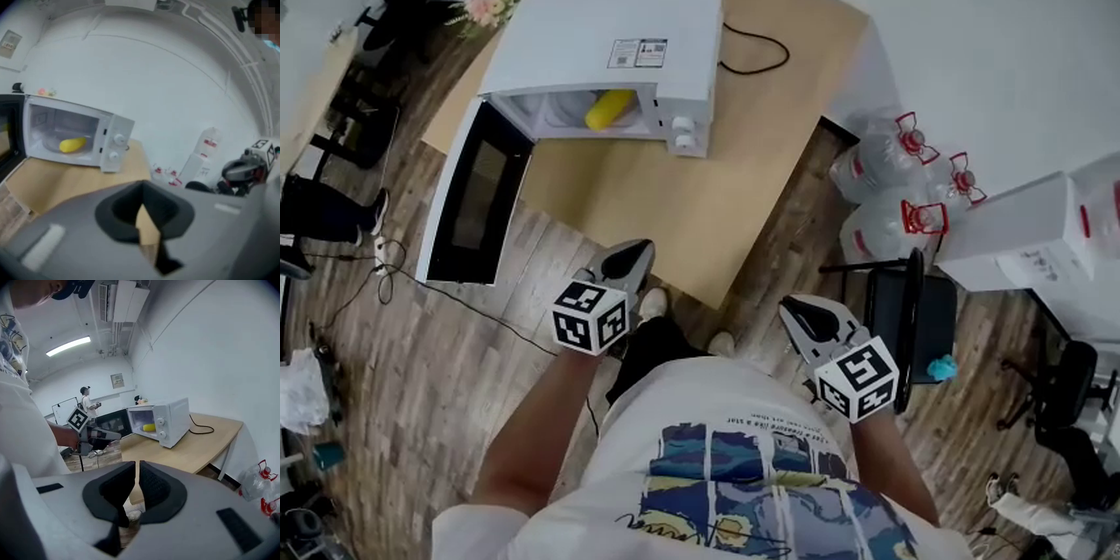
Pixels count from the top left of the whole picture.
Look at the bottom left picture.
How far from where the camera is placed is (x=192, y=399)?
97.8cm

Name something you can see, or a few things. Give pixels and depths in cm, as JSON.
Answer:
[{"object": "yellow corn", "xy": [149, 427], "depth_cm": 60.2}]

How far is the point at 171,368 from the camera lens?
45.46 inches

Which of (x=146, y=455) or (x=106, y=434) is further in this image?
(x=146, y=455)

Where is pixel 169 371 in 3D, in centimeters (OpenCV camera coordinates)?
(49.5, -80.0, 121.7)

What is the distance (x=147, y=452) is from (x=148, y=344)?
2069 millimetres

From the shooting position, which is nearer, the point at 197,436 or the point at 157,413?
the point at 157,413

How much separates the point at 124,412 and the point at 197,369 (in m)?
0.952

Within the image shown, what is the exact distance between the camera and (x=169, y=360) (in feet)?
3.696

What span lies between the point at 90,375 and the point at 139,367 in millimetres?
1867

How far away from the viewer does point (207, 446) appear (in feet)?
1.218

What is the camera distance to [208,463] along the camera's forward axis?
28.6 centimetres

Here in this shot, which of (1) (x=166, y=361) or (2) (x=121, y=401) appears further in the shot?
(2) (x=121, y=401)

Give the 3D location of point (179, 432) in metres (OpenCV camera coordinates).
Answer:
(0.233, 0.076, 0.466)

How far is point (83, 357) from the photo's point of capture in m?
2.220

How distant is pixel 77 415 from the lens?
8.79 inches

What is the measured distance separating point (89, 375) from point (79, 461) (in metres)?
2.872

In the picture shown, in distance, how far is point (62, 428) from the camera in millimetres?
230
